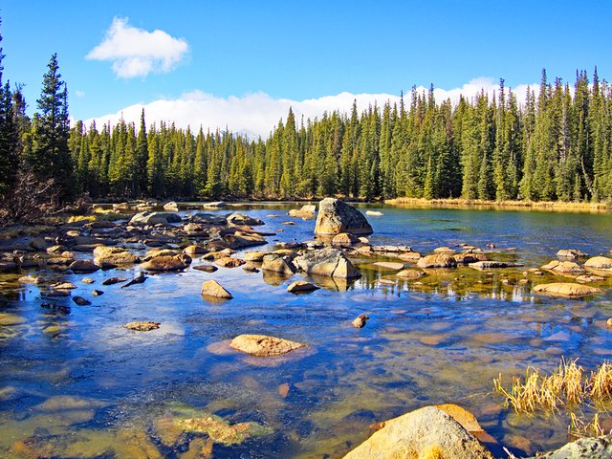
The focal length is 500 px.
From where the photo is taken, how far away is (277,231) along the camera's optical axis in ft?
126

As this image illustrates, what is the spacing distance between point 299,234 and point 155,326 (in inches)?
961

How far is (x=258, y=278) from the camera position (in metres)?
19.4

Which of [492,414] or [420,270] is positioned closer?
[492,414]

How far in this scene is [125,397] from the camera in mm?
8309

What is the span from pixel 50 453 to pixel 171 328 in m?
5.86

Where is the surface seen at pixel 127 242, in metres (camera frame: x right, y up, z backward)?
(-10.70, -0.78, -30.29)

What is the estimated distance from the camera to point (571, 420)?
7.56 metres

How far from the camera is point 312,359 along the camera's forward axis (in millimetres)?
10259

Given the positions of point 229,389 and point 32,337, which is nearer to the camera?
point 229,389

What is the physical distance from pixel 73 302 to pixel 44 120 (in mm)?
41327

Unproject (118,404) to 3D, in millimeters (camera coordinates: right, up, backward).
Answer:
(-2975, -2780, -7996)

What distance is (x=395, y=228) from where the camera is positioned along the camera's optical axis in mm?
42121

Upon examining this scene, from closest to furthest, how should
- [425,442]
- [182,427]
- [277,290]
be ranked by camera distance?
[425,442] < [182,427] < [277,290]

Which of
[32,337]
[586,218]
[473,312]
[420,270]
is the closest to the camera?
[32,337]

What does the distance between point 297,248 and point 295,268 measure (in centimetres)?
685

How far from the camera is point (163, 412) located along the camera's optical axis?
304 inches

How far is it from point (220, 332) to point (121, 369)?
116 inches

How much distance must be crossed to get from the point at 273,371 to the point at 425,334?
14.1 feet

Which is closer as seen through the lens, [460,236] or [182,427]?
[182,427]

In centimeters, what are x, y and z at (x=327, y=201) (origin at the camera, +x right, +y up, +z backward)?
(163, 212, -3779)

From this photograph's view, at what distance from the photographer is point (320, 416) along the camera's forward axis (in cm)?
774

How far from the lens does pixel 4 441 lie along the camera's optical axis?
22.3ft
